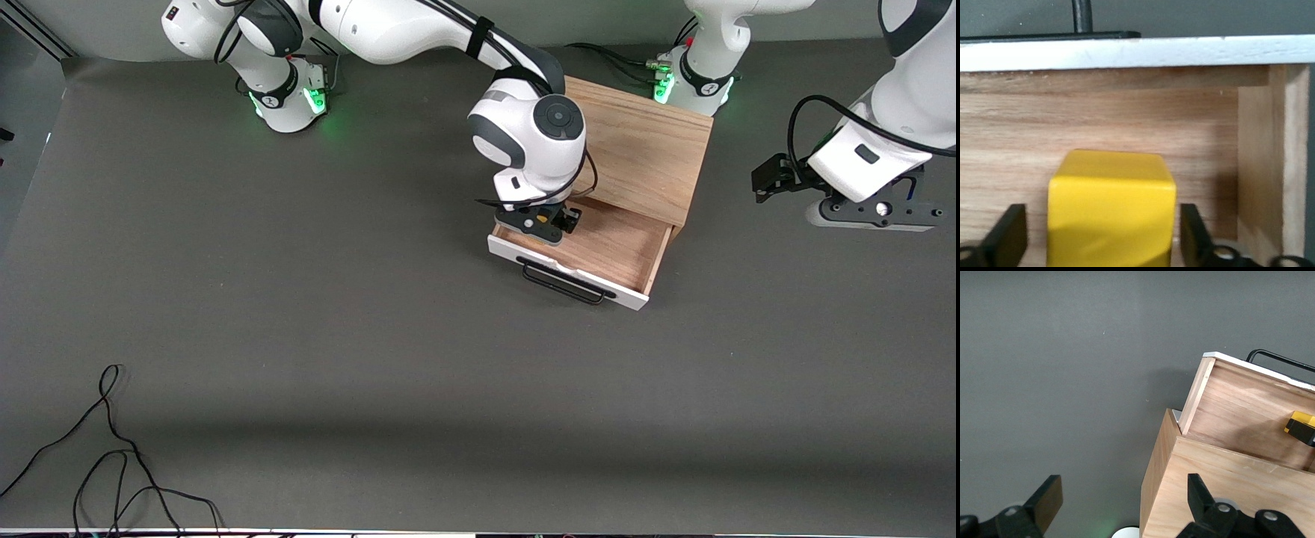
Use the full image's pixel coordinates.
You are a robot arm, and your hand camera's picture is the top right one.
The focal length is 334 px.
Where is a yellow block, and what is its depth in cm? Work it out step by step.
Position in the image: (1110, 223)
Edge pixels: (1047, 222), (1173, 229)
Apparent size = √((1173 - 1047)² + (229 - 222)²) = 126 px
Real size ≈ 4.9 cm
Depth = focal length · real size / apparent size = 334 · 4.9 / 126 = 13.0 cm
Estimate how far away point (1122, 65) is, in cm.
10.3
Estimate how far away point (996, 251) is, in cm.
11.8
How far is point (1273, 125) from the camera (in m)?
0.133
